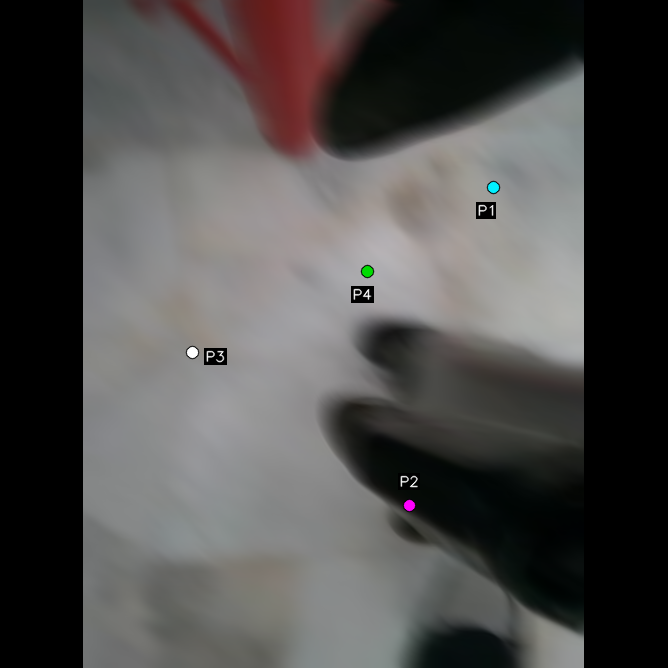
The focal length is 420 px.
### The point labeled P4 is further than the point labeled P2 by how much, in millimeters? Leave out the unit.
542

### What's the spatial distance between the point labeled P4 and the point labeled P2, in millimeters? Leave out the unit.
556

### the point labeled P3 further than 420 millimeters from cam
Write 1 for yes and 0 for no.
1

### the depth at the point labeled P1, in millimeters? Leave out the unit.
602

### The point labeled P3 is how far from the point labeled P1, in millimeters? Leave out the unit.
494

